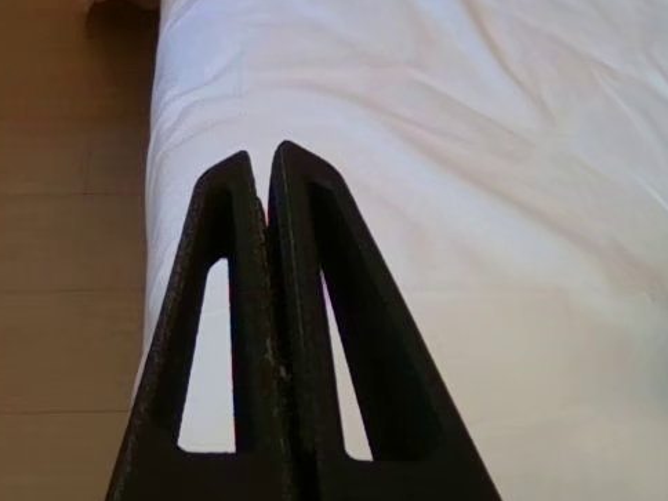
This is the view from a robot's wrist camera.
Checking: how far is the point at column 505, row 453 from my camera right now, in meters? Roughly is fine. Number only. 0.44
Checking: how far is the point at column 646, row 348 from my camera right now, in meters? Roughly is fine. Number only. 0.48
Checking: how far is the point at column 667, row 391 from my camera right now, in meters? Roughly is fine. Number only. 0.47
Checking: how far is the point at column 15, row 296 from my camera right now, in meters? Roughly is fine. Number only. 1.23
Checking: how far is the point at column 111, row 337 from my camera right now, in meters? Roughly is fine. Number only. 1.20
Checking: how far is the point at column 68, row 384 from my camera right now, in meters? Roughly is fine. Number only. 1.14
